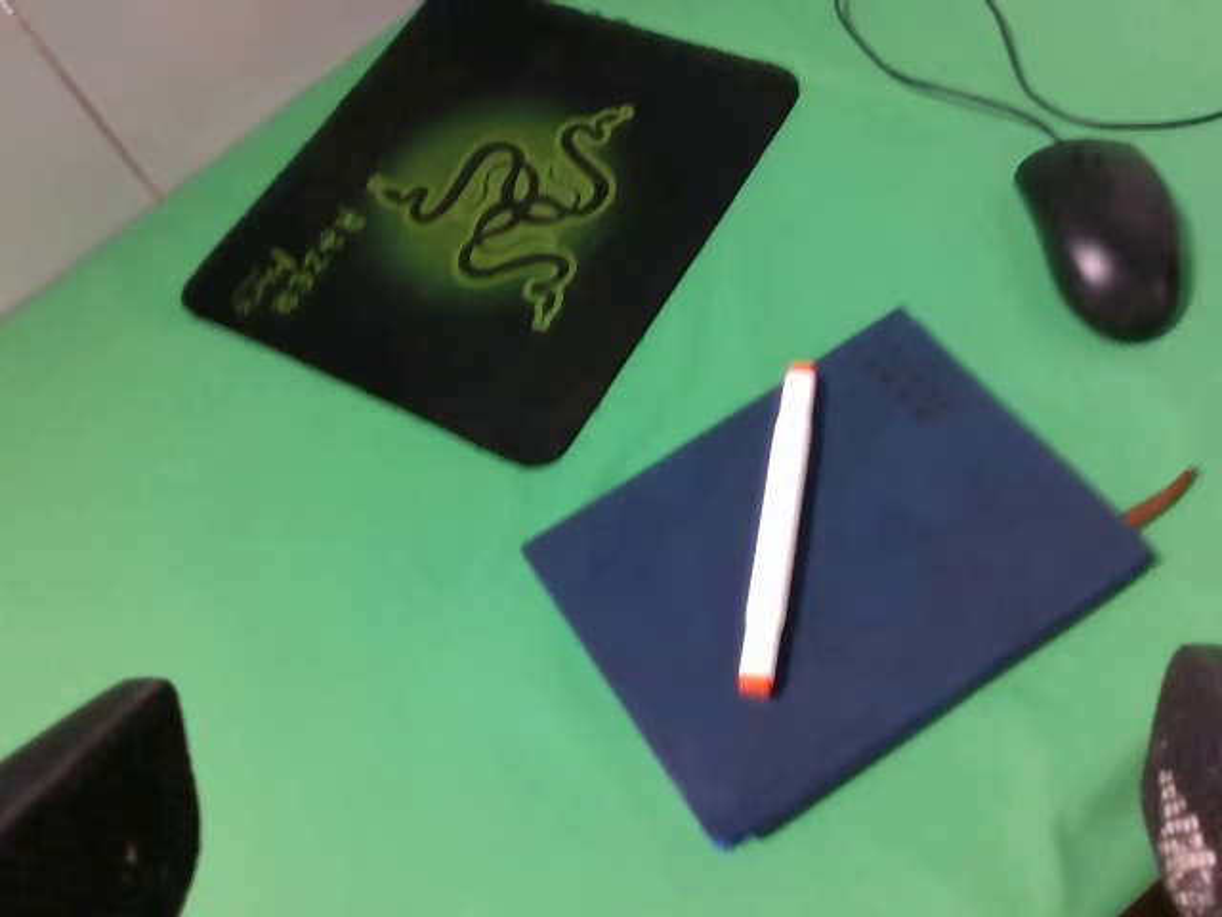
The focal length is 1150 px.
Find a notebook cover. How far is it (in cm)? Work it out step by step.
Location: (957, 545)
Edge pixels: (624, 703), (1031, 435)
Size in the image = √((1031 - 624)² + (703 - 435)²) = 487 px
Actual size ≈ 20.8 cm
Distance from the camera = focal length · actual size / size in the image = 1150 · 20.8 / 487 = 49.1 cm
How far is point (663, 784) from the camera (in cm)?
46.2
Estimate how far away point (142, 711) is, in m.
0.111
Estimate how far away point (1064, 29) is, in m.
0.625
